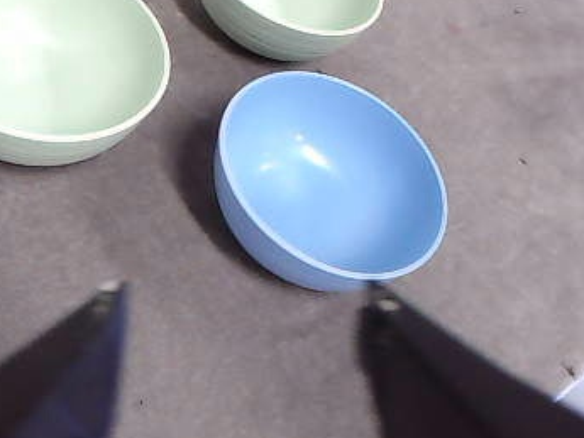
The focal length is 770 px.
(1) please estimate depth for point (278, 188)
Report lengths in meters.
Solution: 0.464 m.
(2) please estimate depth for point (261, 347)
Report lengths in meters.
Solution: 0.409 m.
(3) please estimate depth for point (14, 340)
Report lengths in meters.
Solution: 0.355 m.
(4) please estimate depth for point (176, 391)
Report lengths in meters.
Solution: 0.376 m.
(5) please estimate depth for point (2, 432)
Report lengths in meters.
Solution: 0.084 m.
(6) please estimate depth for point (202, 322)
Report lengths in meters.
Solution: 0.402 m.
